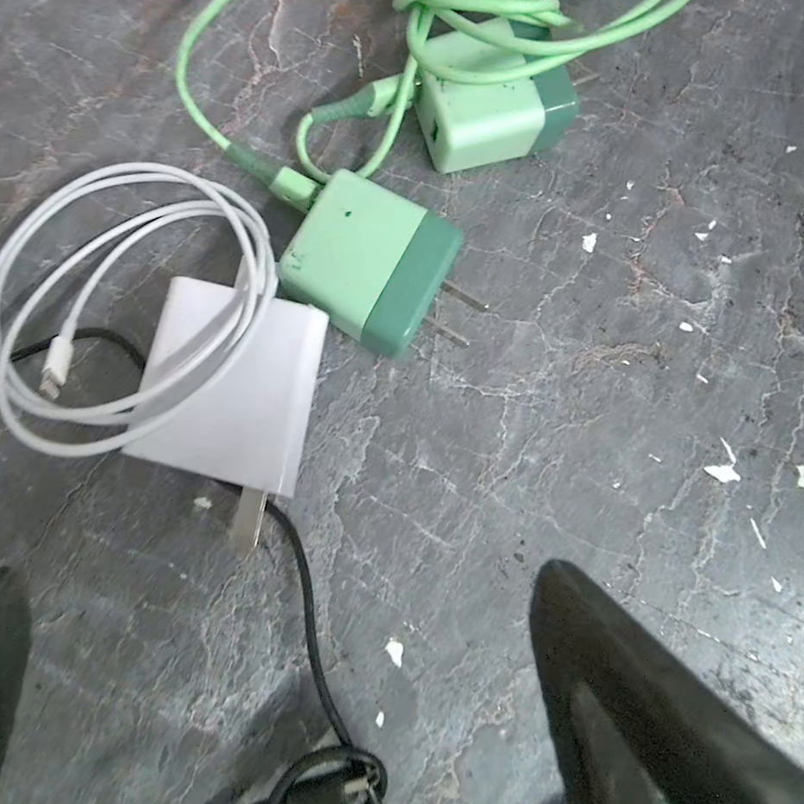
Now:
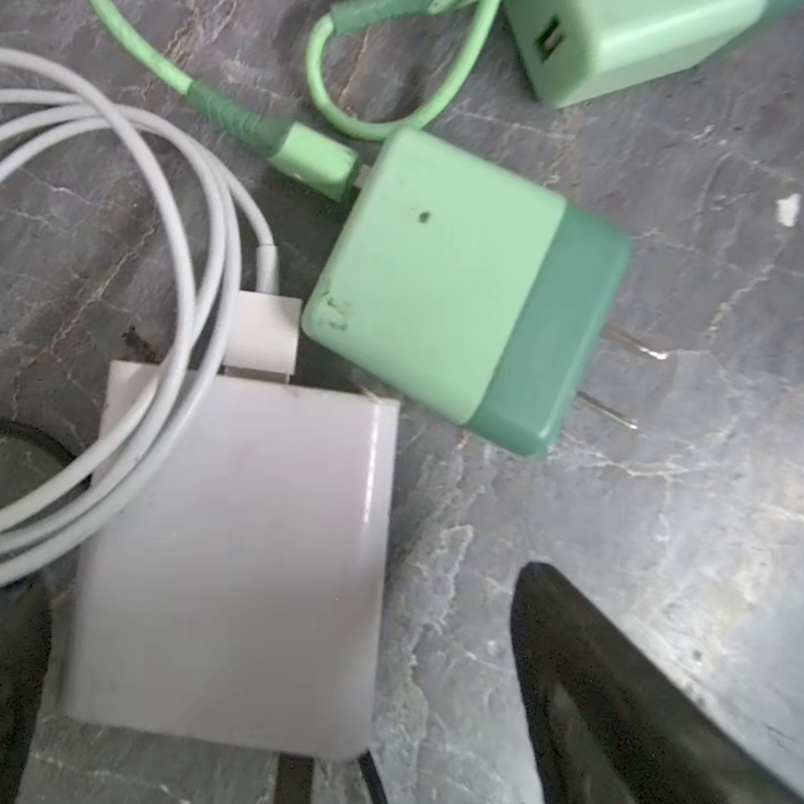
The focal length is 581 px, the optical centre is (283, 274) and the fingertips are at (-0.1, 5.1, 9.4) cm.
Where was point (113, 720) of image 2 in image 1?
[147, 456]
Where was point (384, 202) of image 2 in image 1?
[327, 205]
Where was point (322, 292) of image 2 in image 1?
[289, 249]
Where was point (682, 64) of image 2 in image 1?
[517, 152]
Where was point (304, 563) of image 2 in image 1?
[263, 393]
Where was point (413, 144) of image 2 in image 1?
[344, 177]
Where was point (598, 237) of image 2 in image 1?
[442, 228]
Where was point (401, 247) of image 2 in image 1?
[334, 228]
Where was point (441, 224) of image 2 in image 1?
[357, 217]
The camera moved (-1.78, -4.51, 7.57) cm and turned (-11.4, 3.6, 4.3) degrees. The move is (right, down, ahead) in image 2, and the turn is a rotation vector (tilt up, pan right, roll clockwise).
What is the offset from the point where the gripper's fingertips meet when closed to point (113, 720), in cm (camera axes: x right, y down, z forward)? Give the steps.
In image 1: (147, 456)
Lens distortion: small
Corrected for the turn = (147, 456) rotated by (11.4, -3.6, -4.3) degrees = (124, 348)
Disparity in y = 348 - 720 = -372 px
Pixels from centre = 348 - 274 = 74 px
Depth = (focal length * move down - pixels from centre * move ahead) / disparity = (581 * (-4.51) - 74 * 7.57) / (-372) = (-2620.31 - 560.18) / (-372) = -3180.49 / (-372) = 8.5 cm
Right of the camera: about -2.5 cm
Down from the camera: about 6.2 cm
From the fingertips = (right, down, depth) - fingertips = (-2.5, 6.2, 8.5) - (-0.1, 5.1, 9.4) = (-2.4, 1.1, -0.9) cm
Between the fingers? maybe
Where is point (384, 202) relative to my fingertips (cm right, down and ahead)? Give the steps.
In image 1: (327, 205)
Lens distortion: small
Corrected for the turn = (327, 205) rotated by (11.4, -3.6, -4.3) degrees = (281, 82)
Disparity in y = 82 - 202 = -120 px
Pixels from centre = 82 - 274 = -192 px
Depth = (focal length * move down - pixels from centre * move ahead) / disparity = (581 * (-4.51) - (-192) * 7.57) / (-120) = (-2620.31 - (-1453.44)) / (-120) = -1166.87 / (-120) = 9.7 cm
Right of the camera = (x - centre x) * depth / focal length = (384 - 283) * 9.7 / 581 = 1.7 cm
Down from the camera = (y - centre y) * depth / focal length = (202 - 274) * 9.7 / 581 = -1.2 cm
From the fingertips = (right, down, depth) - fingertips = (1.7, -1.2, 9.7) - (-0.1, 5.1, 9.4) = (1.8, -6.3, 0.3) cm
Between the fingers? no
